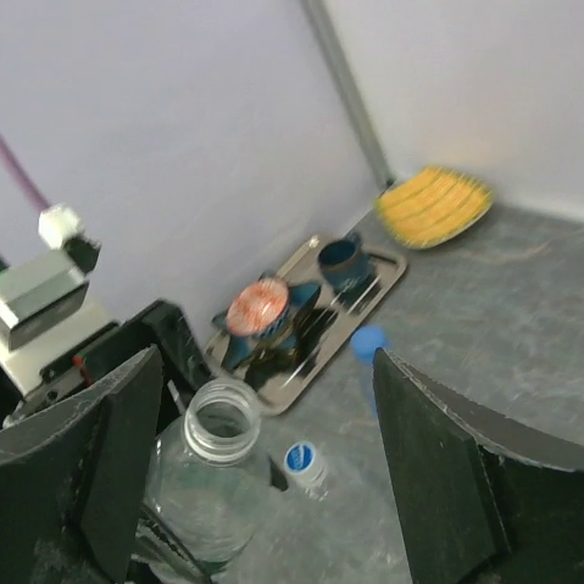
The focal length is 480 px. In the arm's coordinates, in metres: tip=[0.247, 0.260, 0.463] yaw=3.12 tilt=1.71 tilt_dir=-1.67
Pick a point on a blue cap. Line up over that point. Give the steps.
Blue cap: pixel (367, 340)
Where the gripper would land: below the picture
Offset right in the picture ≈ -0.012 m
Offset up in the picture ≈ 0.205 m
Picture right, in the arm's axes = (cos(yaw), sin(yaw)) = (cos(3.12), sin(3.12)) = (-1.000, 0.022)
Picture up, in the arm's axes = (-sin(yaw), cos(yaw)) = (-0.022, -1.000)
Move = offset right * picture right + offset up * picture up = -0.012 * (-1.000, 0.022) + 0.205 * (-0.022, -1.000) = (0.007, -0.205) m
Target = tip + move = (0.247, 0.260) + (0.007, -0.205) = (0.254, 0.055) m
Distance to move = sqrt(0.007^2 + (-0.205)^2) = 0.205 m
Already lined up (within 0.02 m)? 0.205 >= 0.02, so no
